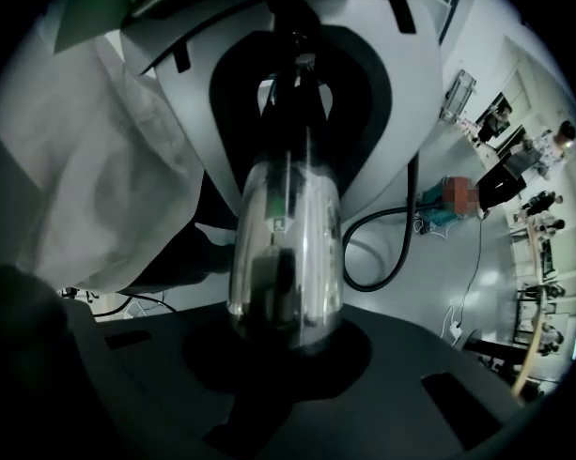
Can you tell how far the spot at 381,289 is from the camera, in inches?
33
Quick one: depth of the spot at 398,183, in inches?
41
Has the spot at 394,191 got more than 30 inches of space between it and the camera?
yes
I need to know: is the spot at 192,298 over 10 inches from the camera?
yes
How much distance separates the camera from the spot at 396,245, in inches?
36
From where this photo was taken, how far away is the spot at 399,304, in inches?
32
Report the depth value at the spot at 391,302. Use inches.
32
